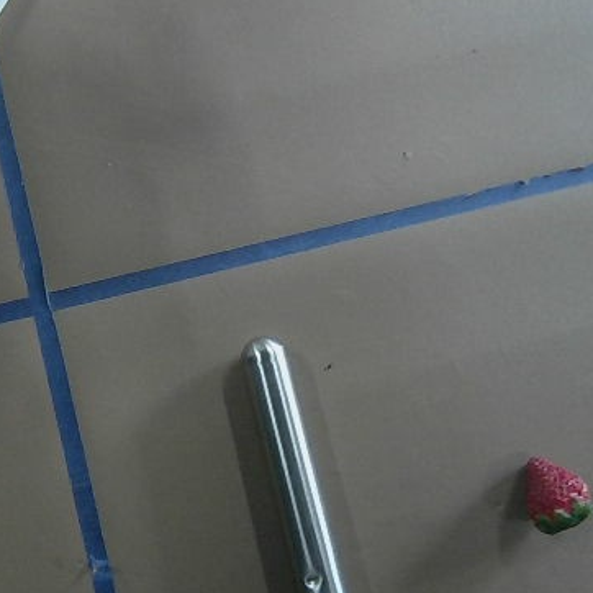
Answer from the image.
* **the strawberry @ (556, 492) breadth (cm):** 2.9
